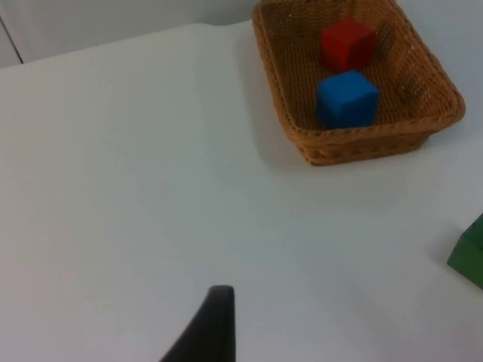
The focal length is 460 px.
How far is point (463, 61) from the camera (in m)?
0.65
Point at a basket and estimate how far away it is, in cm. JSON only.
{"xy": [363, 145], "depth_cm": 49.4}
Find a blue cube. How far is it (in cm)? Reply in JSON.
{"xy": [347, 99], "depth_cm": 50.7}
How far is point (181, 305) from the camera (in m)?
0.43
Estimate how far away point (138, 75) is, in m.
0.66
